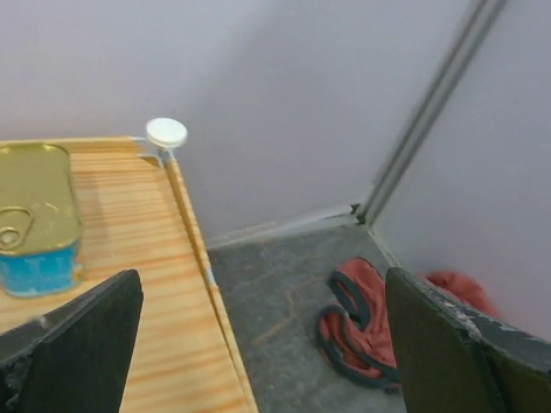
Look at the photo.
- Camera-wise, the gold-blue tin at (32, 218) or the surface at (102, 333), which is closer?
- The surface at (102, 333), I think.
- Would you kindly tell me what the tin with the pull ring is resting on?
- The tin is resting on the wooden slatted surface.
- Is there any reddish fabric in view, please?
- Yes, there is.
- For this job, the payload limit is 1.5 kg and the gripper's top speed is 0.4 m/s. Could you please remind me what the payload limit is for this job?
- The payload limit for this job is 1.5 kg.
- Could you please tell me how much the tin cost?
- I'm sorry, but the photo doesn't show what the tin cost.
